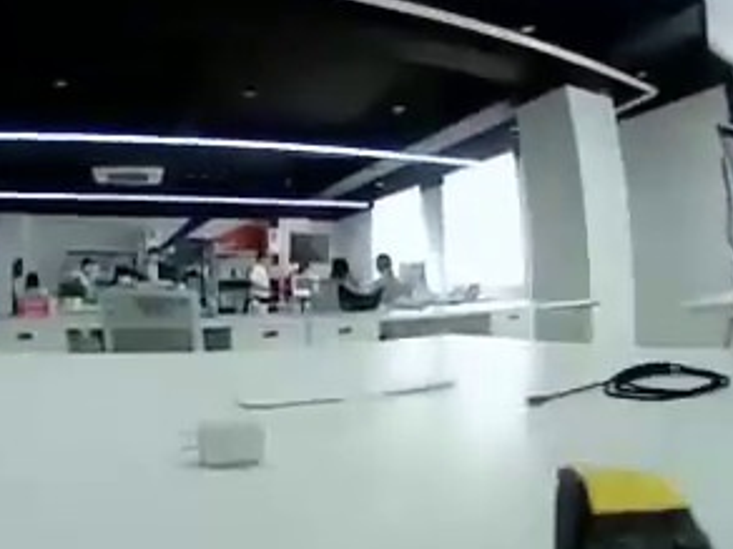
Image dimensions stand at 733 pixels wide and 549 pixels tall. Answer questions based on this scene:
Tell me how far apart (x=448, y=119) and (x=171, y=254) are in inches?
132.22

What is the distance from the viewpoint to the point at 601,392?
1.862ft

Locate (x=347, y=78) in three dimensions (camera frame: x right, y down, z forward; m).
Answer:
(-0.119, -1.652, 4.294)

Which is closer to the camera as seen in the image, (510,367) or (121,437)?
(121,437)

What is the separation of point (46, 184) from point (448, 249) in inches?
186.67

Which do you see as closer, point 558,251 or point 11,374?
point 11,374

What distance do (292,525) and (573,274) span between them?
4.886m

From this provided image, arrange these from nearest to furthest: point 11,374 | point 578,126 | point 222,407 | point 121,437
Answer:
point 121,437 → point 222,407 → point 11,374 → point 578,126

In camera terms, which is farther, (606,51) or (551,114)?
(551,114)

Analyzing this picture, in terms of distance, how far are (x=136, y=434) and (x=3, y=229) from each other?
5849 millimetres

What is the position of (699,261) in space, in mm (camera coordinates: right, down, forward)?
(3461, -51, 4658)

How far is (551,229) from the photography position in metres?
4.971

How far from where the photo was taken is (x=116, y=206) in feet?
17.371

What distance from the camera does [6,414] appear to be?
0.453 meters

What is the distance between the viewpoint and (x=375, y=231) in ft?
21.021

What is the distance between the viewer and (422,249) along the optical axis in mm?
6445

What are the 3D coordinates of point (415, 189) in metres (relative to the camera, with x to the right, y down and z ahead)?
(0.624, -1.045, 6.535)

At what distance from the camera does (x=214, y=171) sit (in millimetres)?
5295

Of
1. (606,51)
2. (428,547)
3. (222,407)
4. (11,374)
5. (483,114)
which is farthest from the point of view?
(483,114)

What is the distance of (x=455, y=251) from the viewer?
6555 mm

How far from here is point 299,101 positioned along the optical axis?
464.0cm

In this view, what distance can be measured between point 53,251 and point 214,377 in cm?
533.7

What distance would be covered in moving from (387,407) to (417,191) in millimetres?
6085
